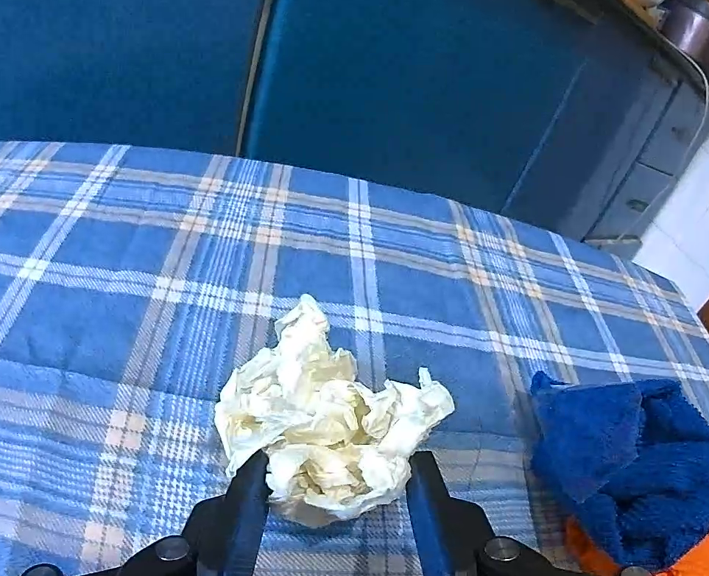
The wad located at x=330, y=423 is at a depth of 11 centimetres.
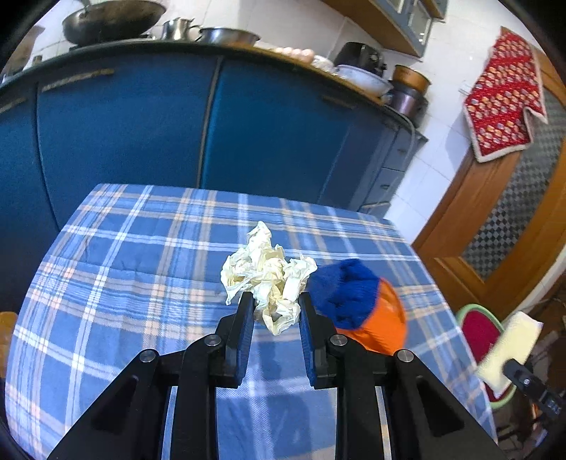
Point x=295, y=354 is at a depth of 17 centimetres.
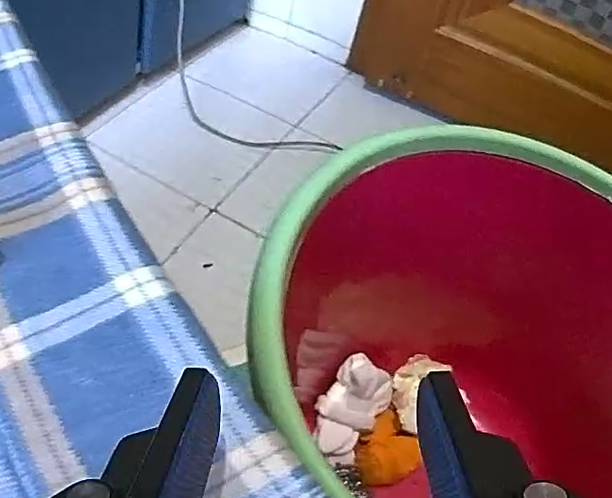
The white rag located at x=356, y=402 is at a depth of 42 centimetres.
